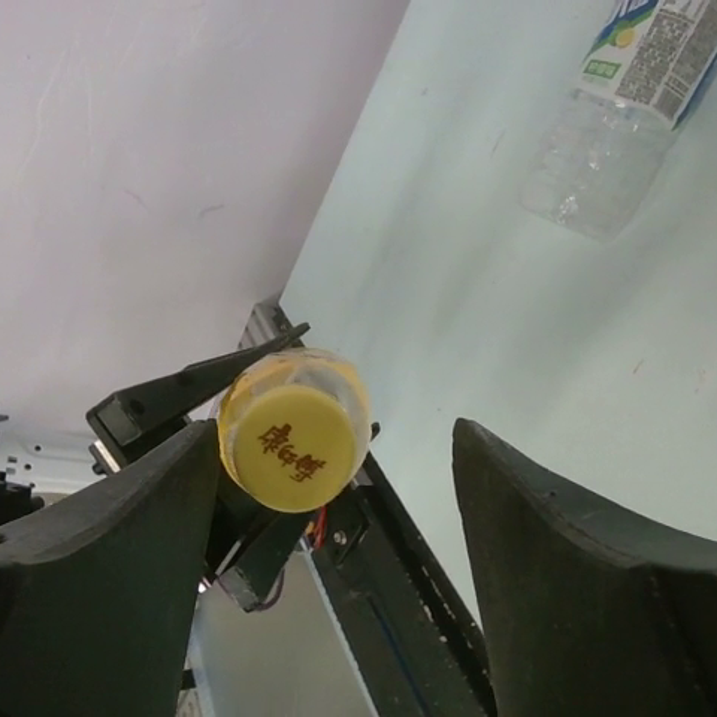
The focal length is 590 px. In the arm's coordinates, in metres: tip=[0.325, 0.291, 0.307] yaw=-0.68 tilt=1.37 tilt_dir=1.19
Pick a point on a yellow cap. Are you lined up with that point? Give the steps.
Yellow cap: pixel (295, 441)
Spot straight below the gripper: (335, 428)
Gap right in the picture ≈ 0.001 m
Gap up in the picture ≈ -0.004 m
Picture right, in the arm's axes = (cos(yaw), sin(yaw)) = (cos(-0.68), sin(-0.68)) = (0.778, -0.629)
Picture up, in the arm's axes = (-sin(yaw), cos(yaw)) = (0.629, 0.778)
Move = gap right × picture right + gap up × picture up = 0.001 × (0.778, -0.629) + (-0.004) × (0.629, 0.778) = (-0.002, -0.004) m
Goal = tip + move = (0.325, 0.291) + (-0.002, -0.004) = (0.323, 0.287) m
Length of the move = √((-0.002)² + (-0.004)²) = 0.004 m
Lined up (within 0.02 m)? 0.004 < 0.02, so yes
